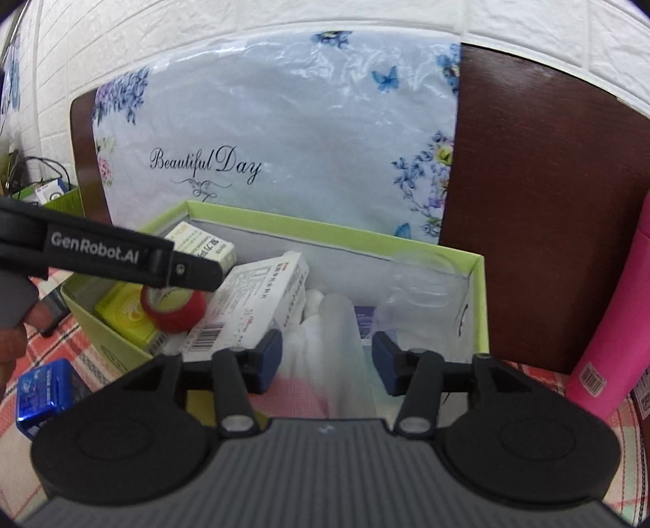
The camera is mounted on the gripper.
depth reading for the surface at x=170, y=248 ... 10.6 centimeters
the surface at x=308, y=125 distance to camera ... 21.6 centimeters
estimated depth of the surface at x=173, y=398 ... 6.2 centimeters
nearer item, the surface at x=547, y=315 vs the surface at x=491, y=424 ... the surface at x=491, y=424
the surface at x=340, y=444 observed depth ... 5.1 centimeters
